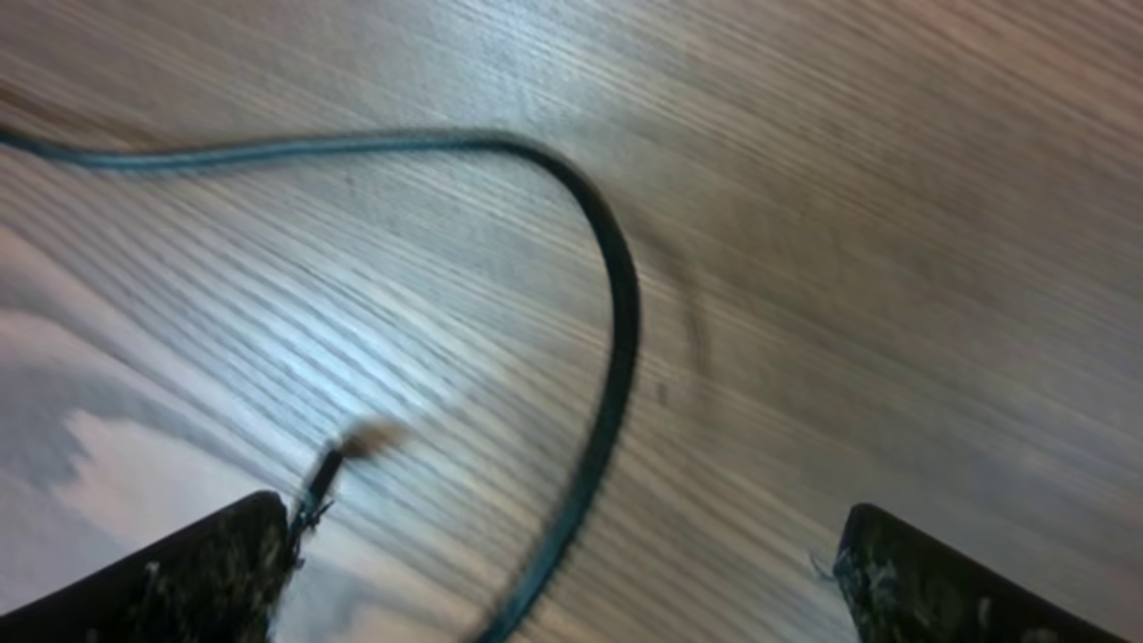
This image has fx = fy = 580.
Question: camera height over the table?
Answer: 0.166 meters

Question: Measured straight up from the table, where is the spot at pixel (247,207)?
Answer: 0.000 meters

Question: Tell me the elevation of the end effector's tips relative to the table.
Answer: 0.084 meters

